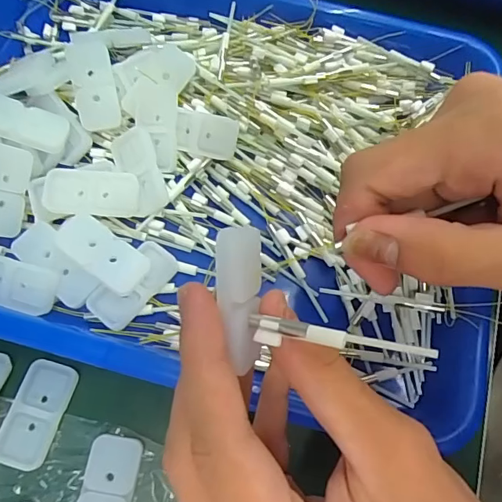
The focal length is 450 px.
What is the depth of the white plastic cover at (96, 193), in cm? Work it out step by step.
Endpoints: (42, 190), (139, 195)
Actual span ≈ 5.0 cm
Span in the image = √((139 − 42)² + (195 − 190)²) = 97 px
Distance = focal length × actual span / span in the image = 450 × 5.0 / 97 = 23.2 cm
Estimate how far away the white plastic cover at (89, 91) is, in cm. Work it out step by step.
Endpoints: (84, 40), (102, 131)
Actual span ≈ 5.2 cm
Span in the image = √((102 − 84)² + (131 − 40)²) = 93 px
Distance = focal length × actual span / span in the image = 450 × 5.2 / 93 = 25.2 cm
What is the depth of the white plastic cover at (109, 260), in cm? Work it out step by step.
Endpoints: (61, 224), (139, 282)
Actual span ≈ 4.9 cm
Span in the image = √((139 − 61)² + (282 − 224)²) = 97 px
Distance = focal length × actual span / span in the image = 450 × 4.9 / 97 = 22.7 cm
